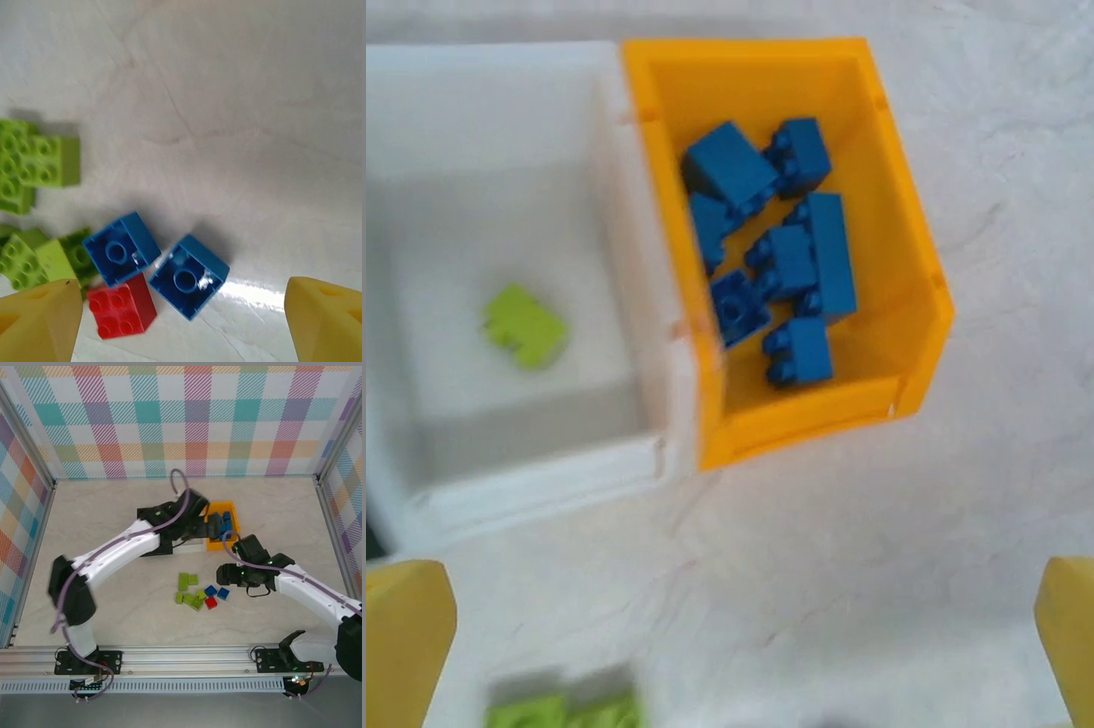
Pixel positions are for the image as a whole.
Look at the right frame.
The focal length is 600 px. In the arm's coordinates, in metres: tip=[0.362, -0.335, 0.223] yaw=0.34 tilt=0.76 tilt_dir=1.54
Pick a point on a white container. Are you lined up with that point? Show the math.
White container: at (644, 227)
Spot straight below the gripper: (602, 540)
Offset right in the picture ≈ 0.001 m
Offset up in the picture ≈ 0.119 m
Picture right, in the arm's axes = (cos(yaw), sin(yaw)) = (cos(0.34), sin(0.34)) = (0.943, 0.333)
Picture up, in the arm's axes = (-sin(yaw), cos(yaw)) = (-0.333, 0.943)
Move = offset right × picture right + offset up × picture up = 0.001 × (0.943, 0.333) + 0.119 × (-0.333, 0.943) = (-0.039, 0.113) m
New position = tip + move = (0.362, -0.335) + (-0.039, 0.113) = (0.323, -0.222) m
Distance to move = √((-0.039)² + 0.113²) = 0.120 m
Lined up (within 0.02 m)? 0.120 ≥ 0.02, so no
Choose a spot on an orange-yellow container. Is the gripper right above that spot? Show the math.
Orange-yellow container: at (907, 258)
Spot straight below the gripper: (602, 540)
Offset right in the picture ≈ 0.123 m
Offset up in the picture ≈ 0.125 m
Picture right, in the arm's axes = (cos(yaw), sin(yaw)) = (cos(0.34), sin(0.34)) = (0.943, 0.333)
Picture up, in the arm's axes = (-sin(yaw), cos(yaw)) = (-0.333, 0.943)
Move = offset right × picture right + offset up × picture up = 0.123 × (0.943, 0.333) + 0.125 × (-0.333, 0.943) = (0.074, 0.159) m
New position = tip + move = (0.362, -0.335) + (0.074, 0.159) = (0.436, -0.176) m
Distance to move = √(0.074² + 0.159²) = 0.175 m
Lined up (within 0.02 m)? 0.175 ≥ 0.02, so no
